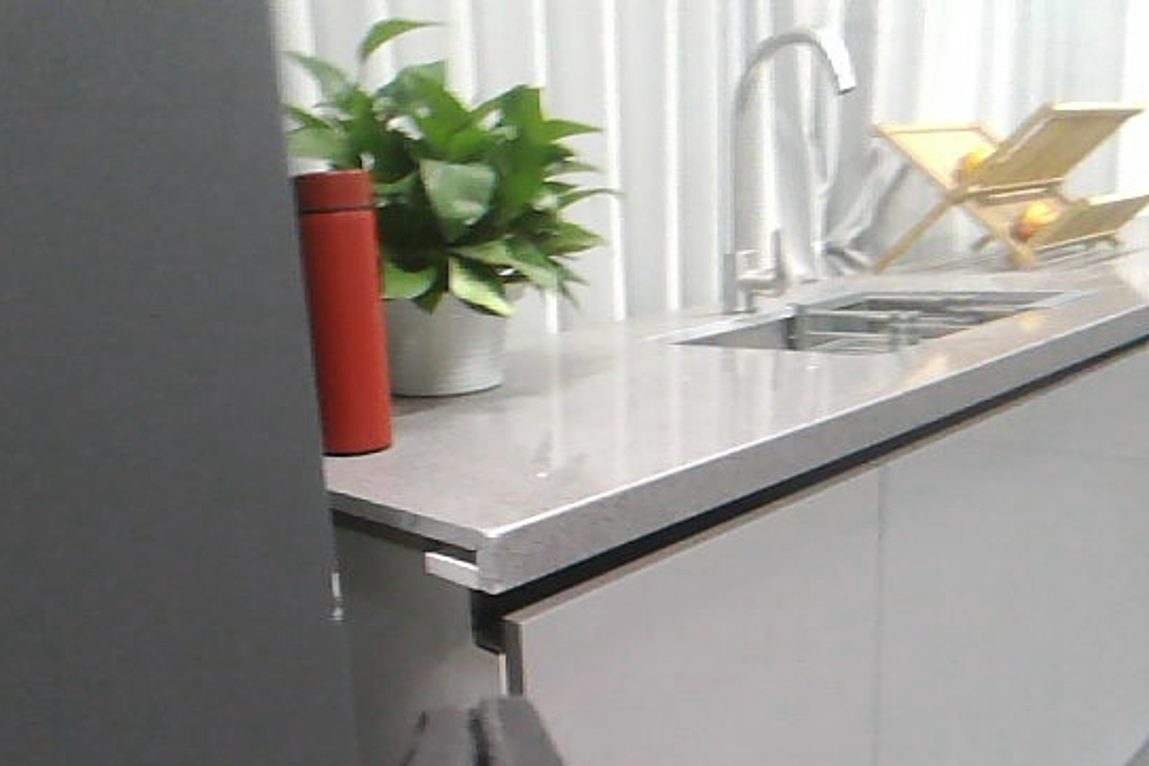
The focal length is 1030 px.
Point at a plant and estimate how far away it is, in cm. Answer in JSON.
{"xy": [475, 191], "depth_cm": 99.7}
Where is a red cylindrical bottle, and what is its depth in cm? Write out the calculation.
Pixel: (337, 221)
Edge pixels: (331, 173), (362, 450)
Size in pixels = √((362 − 331)² + (450 − 173)²) = 279 px
Actual size ≈ 22.9 cm
Depth = focal length × actual size ÷ size in pixels = 1030 × 22.9 ÷ 279 = 84.5 cm
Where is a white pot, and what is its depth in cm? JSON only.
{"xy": [445, 350], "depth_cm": 111.7}
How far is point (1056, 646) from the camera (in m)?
1.406
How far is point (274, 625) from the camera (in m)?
0.560
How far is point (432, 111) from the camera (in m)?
1.070
